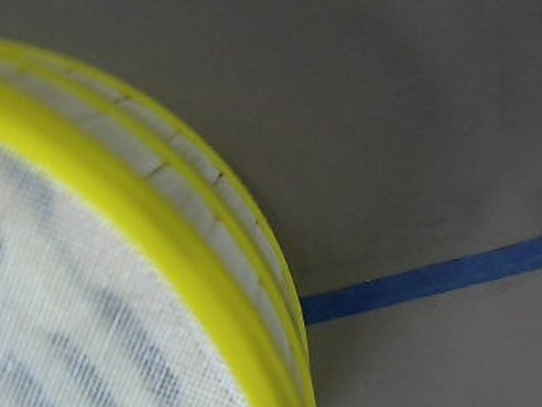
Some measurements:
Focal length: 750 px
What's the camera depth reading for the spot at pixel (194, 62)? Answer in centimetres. About 23.3 cm
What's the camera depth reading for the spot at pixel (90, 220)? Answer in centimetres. About 14.0 cm
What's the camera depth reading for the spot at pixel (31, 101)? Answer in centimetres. About 10.9 cm
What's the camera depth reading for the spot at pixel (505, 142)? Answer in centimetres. About 23.4 cm
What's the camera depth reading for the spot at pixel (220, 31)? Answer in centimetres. About 23.1 cm
